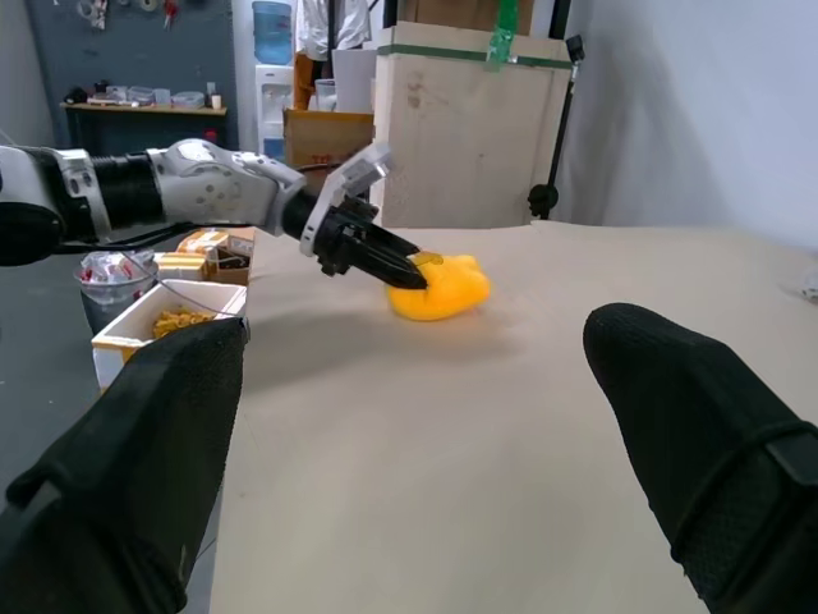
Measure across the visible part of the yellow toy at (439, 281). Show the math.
Real size: about 5.5 cm
Endpoints: (439, 255), (439, 319)
Size in the image = 319 - 255 = 64 px
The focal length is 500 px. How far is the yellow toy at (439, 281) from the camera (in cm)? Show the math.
Distance = focal length * real size / size in the image = 500 * 5.5 / 64 = 43.0 cm
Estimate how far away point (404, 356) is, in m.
0.41
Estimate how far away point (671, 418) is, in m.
0.07
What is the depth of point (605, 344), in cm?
9.4
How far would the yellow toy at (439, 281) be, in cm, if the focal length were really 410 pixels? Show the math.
Distance = focal length * real size / size in the image = 410 * 5.5 / 64 = 35.2 cm
